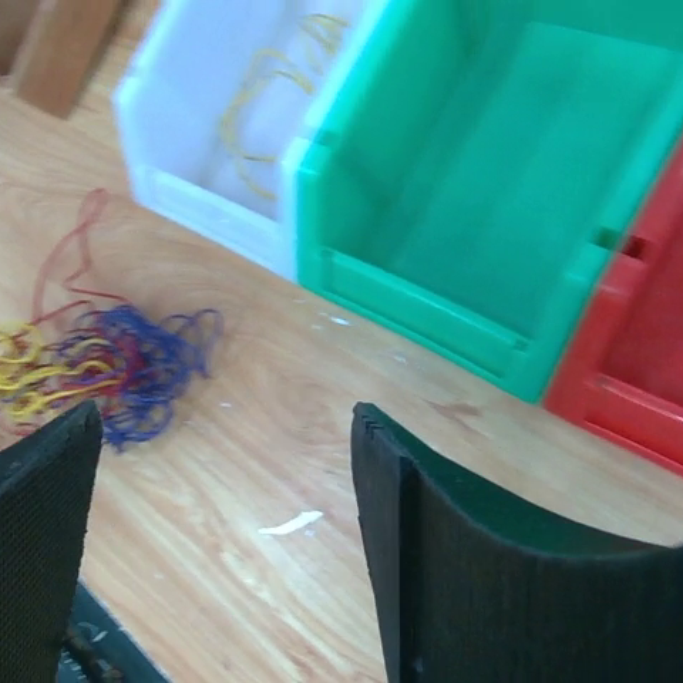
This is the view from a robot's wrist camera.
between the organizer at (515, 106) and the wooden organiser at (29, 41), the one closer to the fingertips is the organizer.
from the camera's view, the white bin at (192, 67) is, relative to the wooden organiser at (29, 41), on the right.
